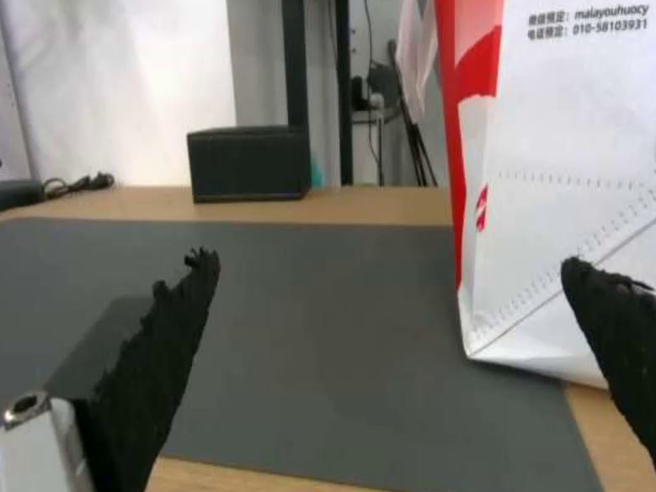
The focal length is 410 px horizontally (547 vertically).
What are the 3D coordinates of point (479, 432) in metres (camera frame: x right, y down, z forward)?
(0.094, 0.087, 0.245)

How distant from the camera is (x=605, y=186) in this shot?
8.48 inches

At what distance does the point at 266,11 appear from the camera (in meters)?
1.010

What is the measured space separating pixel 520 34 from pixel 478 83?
0.099 ft

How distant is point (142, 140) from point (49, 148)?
256mm

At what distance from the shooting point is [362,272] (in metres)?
0.457

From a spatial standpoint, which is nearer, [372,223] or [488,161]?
[488,161]

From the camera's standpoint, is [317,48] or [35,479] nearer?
[35,479]

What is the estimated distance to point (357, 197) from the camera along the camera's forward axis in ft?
2.501

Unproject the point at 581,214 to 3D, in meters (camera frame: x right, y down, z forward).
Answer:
(0.144, -0.013, 0.224)

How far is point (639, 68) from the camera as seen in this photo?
200mm

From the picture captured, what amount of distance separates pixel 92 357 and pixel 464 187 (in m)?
0.236

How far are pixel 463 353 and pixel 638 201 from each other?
0.482 feet

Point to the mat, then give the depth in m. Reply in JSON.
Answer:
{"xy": [287, 334], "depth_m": 0.357}

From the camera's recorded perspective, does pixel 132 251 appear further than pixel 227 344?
Yes

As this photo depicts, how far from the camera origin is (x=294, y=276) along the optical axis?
18.23 inches

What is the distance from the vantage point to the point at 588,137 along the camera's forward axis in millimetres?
216

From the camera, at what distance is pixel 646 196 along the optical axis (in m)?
0.206

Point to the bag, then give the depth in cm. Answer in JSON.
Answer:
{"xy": [622, 164], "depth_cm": 21.0}
